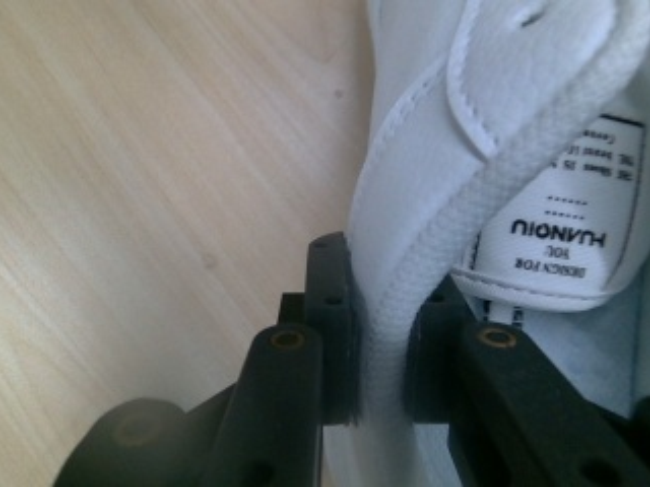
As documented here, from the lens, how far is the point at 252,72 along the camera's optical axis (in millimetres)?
178

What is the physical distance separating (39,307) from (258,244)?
0.090 meters

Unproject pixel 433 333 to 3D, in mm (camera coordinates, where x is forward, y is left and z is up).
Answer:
(80, -20, -16)

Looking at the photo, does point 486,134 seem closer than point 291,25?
Yes

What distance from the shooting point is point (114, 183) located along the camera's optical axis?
17.5 cm

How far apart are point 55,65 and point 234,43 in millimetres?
71

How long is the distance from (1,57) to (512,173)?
200mm

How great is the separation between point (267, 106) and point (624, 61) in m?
0.135

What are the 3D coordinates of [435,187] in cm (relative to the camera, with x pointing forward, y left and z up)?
(7.5, -1.9, 0.9)

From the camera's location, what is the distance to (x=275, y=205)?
17.8 centimetres

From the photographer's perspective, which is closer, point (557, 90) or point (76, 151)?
point (557, 90)

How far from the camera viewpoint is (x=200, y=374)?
6.92 inches

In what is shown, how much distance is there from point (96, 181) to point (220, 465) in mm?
156

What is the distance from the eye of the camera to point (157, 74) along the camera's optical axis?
0.177 meters

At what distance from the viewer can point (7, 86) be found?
17.4cm

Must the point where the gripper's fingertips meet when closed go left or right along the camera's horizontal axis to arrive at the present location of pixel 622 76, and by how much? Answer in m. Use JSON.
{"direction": "right", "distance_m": 0.034}

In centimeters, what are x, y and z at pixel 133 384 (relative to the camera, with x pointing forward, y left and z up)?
(17.5, 7.6, -5.6)

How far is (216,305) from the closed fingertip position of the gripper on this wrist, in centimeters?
8.5

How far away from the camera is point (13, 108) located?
0.572ft

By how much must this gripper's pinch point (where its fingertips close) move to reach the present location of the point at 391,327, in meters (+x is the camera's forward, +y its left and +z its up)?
(-0.030, -0.003, -0.009)

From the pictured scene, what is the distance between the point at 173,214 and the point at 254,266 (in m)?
0.038

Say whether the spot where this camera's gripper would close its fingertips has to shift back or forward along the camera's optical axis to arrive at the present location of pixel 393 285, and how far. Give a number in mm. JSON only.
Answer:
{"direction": "back", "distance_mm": 32}

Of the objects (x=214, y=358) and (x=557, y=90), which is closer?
(x=557, y=90)

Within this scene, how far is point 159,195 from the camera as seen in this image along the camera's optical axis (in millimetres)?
176

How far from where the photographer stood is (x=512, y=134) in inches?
2.66
